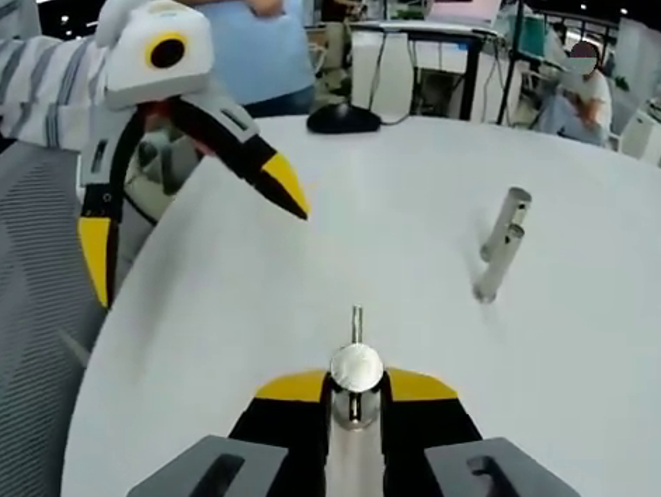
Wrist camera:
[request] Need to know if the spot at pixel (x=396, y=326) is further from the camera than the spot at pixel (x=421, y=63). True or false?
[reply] false
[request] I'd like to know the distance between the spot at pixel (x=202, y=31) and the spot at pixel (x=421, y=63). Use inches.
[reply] 75.5 inches
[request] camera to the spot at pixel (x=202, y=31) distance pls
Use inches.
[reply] 5.2 inches
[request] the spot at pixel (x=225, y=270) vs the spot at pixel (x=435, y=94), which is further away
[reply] the spot at pixel (x=435, y=94)
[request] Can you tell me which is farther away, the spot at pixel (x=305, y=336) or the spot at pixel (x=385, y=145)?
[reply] the spot at pixel (x=385, y=145)
